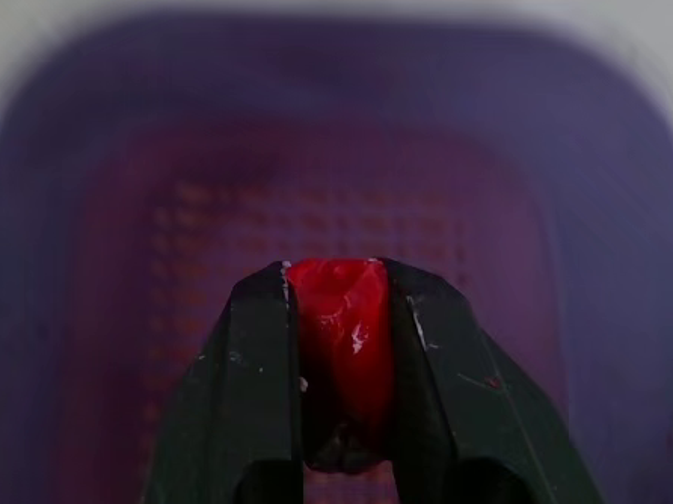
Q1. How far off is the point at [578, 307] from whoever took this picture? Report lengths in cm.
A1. 17.6 centimeters.

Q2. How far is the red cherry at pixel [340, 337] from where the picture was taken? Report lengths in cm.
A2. 7.6 centimeters.

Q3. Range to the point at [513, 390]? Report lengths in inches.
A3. 2.6 inches.

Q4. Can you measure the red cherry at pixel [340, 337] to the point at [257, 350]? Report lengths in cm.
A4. 1.3 centimeters.

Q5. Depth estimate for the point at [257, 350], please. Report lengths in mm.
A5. 67 millimeters.

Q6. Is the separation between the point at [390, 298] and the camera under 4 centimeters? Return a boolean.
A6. False

